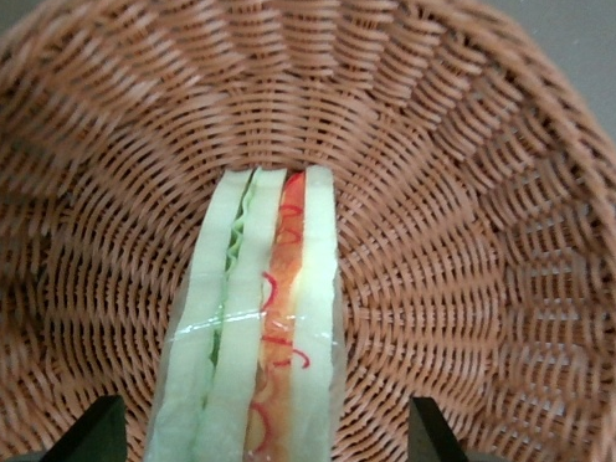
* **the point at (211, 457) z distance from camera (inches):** 4.8
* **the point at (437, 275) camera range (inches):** 8.6
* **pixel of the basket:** (503, 193)
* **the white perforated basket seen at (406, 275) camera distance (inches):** No white perforated basket in view
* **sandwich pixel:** (258, 354)
